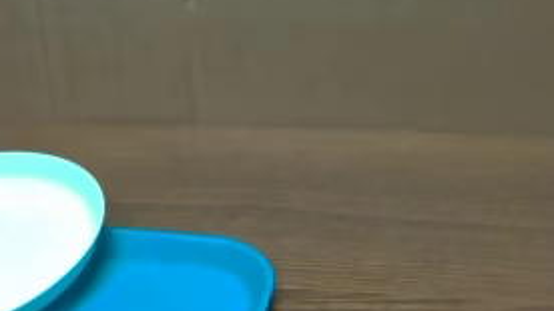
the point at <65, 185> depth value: 47.3 cm
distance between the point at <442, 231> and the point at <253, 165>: 17.7 cm
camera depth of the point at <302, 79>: 61.5 cm
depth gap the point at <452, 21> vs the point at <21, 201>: 9.2 cm
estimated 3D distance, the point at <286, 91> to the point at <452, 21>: 16.5 cm
